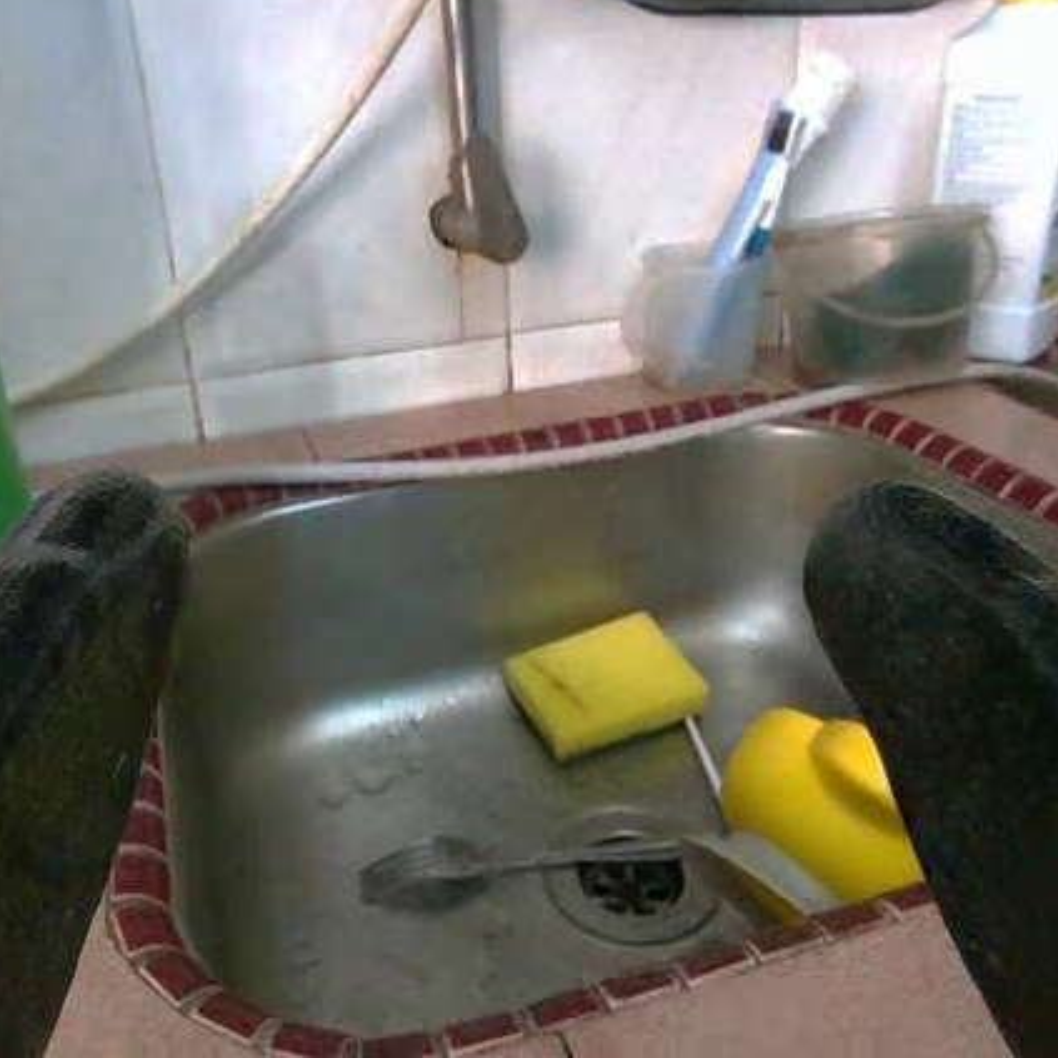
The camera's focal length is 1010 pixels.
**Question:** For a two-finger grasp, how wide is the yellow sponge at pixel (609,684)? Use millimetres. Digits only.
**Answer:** 66

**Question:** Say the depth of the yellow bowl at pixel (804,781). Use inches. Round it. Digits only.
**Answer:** 15

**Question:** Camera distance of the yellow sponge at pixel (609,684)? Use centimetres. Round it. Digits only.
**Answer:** 55

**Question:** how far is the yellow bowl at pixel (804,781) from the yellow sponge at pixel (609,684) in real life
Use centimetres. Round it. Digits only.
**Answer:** 18

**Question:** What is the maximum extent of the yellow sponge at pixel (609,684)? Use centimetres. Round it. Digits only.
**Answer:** 10

